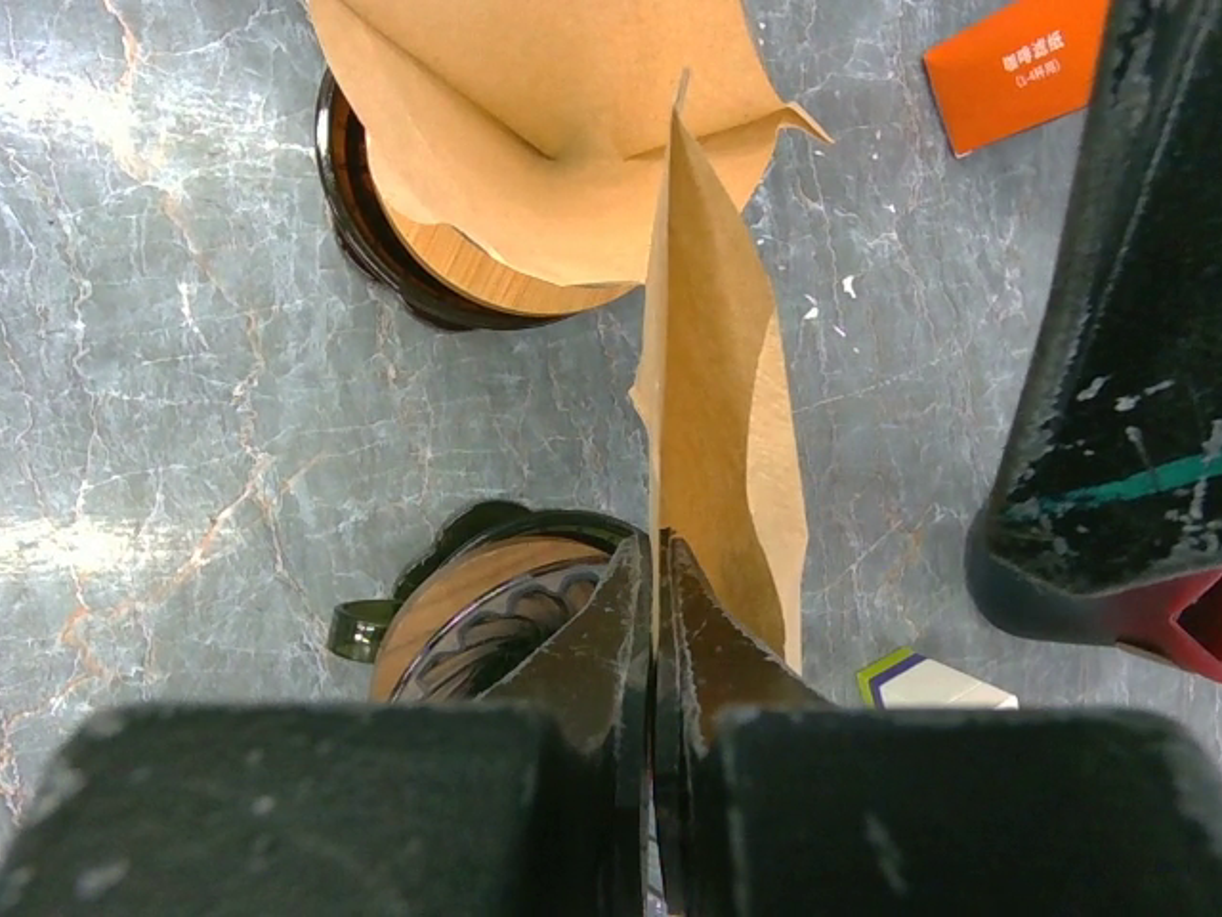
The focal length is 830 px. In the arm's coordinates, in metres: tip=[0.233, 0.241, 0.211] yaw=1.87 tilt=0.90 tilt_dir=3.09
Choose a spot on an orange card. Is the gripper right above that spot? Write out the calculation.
Orange card: pixel (1014, 67)
Where the gripper would land: (461, 473)
Offset right in the image ≈ 0.232 m
Offset up in the image ≈ 0.175 m
Image right, in the arm's axes = (cos(yaw), sin(yaw)) = (cos(1.87), sin(1.87)) = (-0.295, 0.956)
Image up, in the arm's axes = (-sin(yaw), cos(yaw)) = (-0.956, -0.295)
Move = offset right × image right + offset up × image up = 0.232 × (-0.295, 0.956) + 0.175 × (-0.956, -0.295) = (-0.236, 0.170) m
Goal = tip + move = (0.233, 0.241) + (-0.236, 0.170) = (-0.003, 0.411) m
Distance to move = √((-0.236)² + 0.170²) = 0.291 m
Lined up (within 0.02 m)? 0.291 ≥ 0.02, so no
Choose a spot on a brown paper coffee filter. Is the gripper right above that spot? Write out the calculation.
Brown paper coffee filter: pixel (508, 90)
Where the gripper would land: (461, 473)
Offset right in the image ≈ -0.007 m (as if seen from straight overhead; perspective puts the point's pixel right of the landing spot)
Offset up in the image ≈ 0.109 m
Image right, in the arm's axes = (cos(yaw), sin(yaw)) = (cos(1.87), sin(1.87)) = (-0.295, 0.956)
Image up, in the arm's axes = (-sin(yaw), cos(yaw)) = (-0.956, -0.295)
Move = offset right × image right + offset up × image up = -0.007 × (-0.295, 0.956) + 0.109 × (-0.956, -0.295) = (-0.102, -0.039) m
Goal = tip + move = (0.233, 0.241) + (-0.102, -0.039) = (0.131, 0.202) m
Distance to move = √((-0.102)² + (-0.039)²) = 0.109 m
Lined up (within 0.02 m)? 0.109 ≥ 0.02, so no
